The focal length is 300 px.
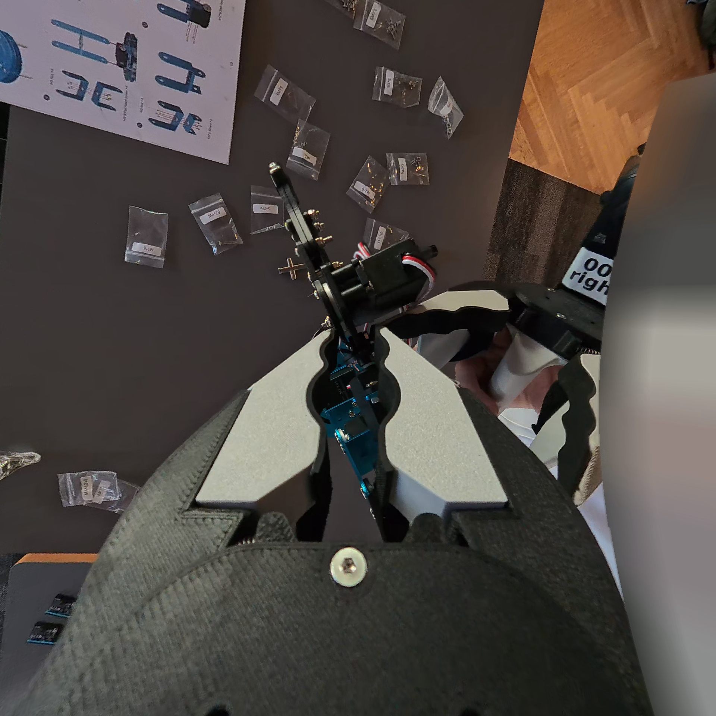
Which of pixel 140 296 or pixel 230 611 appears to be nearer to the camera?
pixel 230 611

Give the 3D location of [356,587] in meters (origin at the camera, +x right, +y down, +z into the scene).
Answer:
(0.000, 0.037, 0.048)

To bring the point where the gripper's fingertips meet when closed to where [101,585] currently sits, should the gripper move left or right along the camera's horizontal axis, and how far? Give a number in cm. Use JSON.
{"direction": "left", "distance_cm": 4.4}

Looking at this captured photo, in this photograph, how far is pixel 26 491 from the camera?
34.9 cm

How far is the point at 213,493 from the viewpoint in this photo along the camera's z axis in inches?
2.59

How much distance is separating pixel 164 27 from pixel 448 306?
0.443 metres

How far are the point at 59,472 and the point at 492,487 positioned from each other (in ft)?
1.613

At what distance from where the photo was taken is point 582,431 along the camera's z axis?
0.408ft

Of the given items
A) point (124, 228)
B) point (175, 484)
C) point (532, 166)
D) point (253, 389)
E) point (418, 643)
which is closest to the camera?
point (418, 643)

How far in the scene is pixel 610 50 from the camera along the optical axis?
1622 mm

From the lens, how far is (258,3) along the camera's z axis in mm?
346

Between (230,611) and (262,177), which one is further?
(262,177)

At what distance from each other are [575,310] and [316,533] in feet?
1.388

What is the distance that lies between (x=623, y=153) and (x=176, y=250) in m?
2.454

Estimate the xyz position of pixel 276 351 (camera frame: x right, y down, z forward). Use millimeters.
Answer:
(-109, -9, 400)

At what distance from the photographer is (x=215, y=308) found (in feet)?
1.233

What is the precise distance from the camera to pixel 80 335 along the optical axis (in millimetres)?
345

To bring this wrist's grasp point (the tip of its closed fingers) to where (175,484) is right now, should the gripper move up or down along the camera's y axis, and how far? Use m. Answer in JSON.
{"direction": "down", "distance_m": 0.043}

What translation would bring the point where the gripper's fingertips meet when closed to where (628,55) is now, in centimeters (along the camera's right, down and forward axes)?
(149.3, -165.5, 150.2)

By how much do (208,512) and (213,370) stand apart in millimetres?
356

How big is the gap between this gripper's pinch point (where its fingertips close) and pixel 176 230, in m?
0.325

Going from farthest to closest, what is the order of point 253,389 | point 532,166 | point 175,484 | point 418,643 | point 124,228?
point 532,166
point 124,228
point 253,389
point 175,484
point 418,643

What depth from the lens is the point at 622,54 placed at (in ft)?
5.392

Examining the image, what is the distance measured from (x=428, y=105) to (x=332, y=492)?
0.551m

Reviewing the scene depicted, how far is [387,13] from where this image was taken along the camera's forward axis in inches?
14.91

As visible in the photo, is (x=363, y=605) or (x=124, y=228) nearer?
(x=363, y=605)

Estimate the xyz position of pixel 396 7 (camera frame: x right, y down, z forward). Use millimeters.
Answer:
(49, -444, 381)
